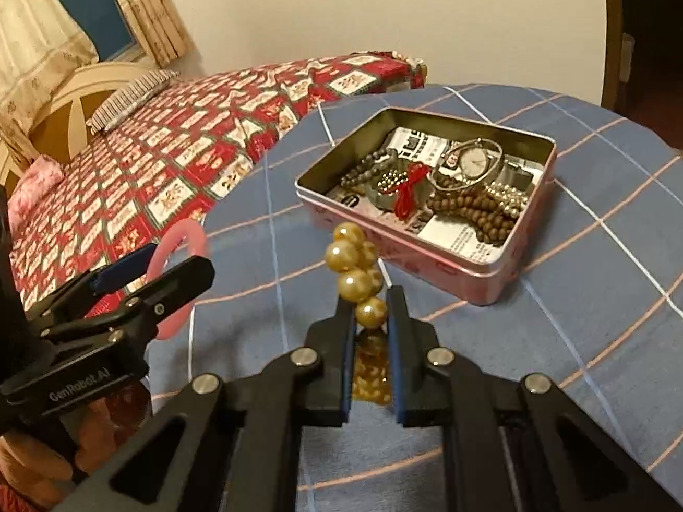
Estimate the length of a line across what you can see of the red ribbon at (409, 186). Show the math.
Physical span ≈ 5.2 cm
Opposite edges: (398, 217), (419, 162)
Apparent span = √((419 − 398)² + (217 − 162)²) = 59 px
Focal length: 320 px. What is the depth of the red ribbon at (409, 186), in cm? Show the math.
Distance = focal length × physical span ÷ apparent span = 320 × 5.2 ÷ 59 = 28.2 cm
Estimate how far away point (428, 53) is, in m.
1.423
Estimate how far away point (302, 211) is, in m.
0.330
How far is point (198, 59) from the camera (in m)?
1.933
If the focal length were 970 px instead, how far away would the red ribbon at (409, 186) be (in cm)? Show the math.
Distance = focal length × physical span ÷ apparent span = 970 × 5.2 ÷ 59 = 85.5 cm
